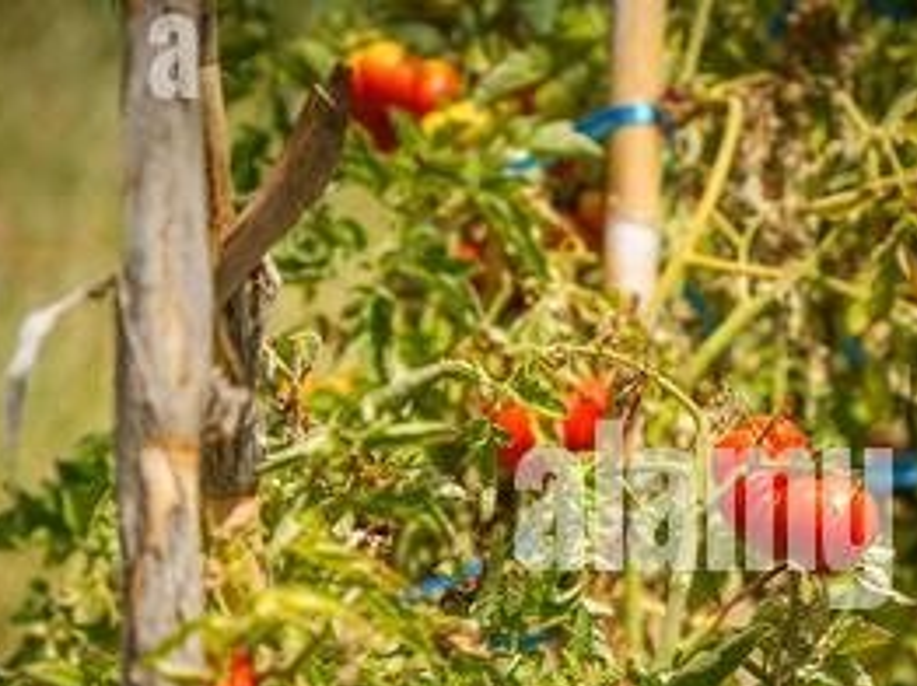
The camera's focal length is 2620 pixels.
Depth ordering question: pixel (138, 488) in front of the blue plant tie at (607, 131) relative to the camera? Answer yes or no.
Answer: Yes
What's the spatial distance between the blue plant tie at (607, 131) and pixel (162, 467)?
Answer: Approximately 58.2 cm
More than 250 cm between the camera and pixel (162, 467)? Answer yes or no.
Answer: No
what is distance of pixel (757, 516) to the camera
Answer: Approximately 117.4 cm
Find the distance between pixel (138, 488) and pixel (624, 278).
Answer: Approximately 55.5 cm
